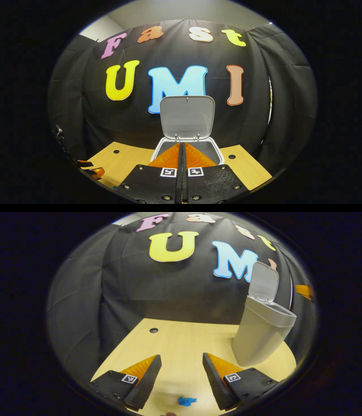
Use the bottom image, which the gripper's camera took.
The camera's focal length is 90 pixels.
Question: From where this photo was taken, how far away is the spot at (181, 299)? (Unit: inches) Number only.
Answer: 23.7

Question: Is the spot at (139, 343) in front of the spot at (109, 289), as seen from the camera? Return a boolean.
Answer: true

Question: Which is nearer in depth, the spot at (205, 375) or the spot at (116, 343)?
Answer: spot at (205, 375)

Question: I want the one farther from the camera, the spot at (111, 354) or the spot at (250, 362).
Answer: spot at (111, 354)

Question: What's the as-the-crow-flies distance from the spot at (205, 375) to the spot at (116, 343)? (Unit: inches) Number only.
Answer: 39.5

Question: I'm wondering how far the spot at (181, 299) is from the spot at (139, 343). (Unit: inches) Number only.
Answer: 16.1

